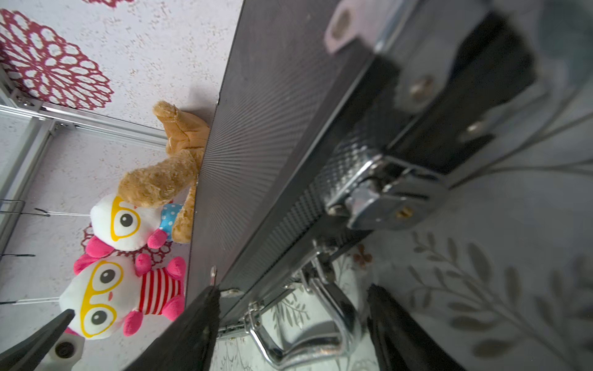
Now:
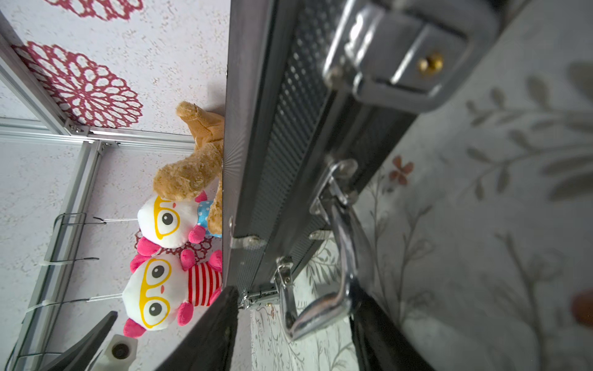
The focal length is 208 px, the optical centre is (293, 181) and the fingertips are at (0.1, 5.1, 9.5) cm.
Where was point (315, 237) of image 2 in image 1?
[288, 287]
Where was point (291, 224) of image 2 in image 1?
[270, 280]
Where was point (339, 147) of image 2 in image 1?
[326, 235]
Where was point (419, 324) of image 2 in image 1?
out of view
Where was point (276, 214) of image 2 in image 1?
[260, 275]
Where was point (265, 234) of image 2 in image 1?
[245, 287]
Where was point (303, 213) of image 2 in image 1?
[284, 274]
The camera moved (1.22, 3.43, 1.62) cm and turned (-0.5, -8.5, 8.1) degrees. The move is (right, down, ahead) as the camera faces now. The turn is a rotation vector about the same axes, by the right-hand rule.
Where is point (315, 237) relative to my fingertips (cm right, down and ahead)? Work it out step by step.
Same point in image 1: (288, 287)
Lens distortion: small, but non-square pixels can throw off triangulation
Depth ≈ 12.4 cm
Right of the camera ≈ 1.3 cm
Down from the camera ≈ 3.1 cm
From the fingertips = (right, down, depth) - fingertips = (1.3, 3.1, 12.4) - (0.1, 5.1, 9.5) = (1.2, -2.0, 2.9) cm
Is that point where the fingertips would close? no
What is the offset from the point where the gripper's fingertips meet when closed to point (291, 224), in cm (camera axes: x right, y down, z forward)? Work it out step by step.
Same point in image 1: (270, 280)
Lens distortion: small, but non-square pixels can throw off triangulation
Depth ≈ 10.7 cm
Right of the camera = (x - centre x) × depth / focal length = (291 - 293) × 10.7 / 208 = -0.1 cm
Down from the camera = (y - centre y) × depth / focal length = (224 - 181) × 10.7 / 208 = 2.2 cm
From the fingertips = (right, down, depth) - fingertips = (-0.1, 2.2, 10.7) - (0.1, 5.1, 9.5) = (-0.2, -2.9, 1.2) cm
Is that point where the fingertips would close? no
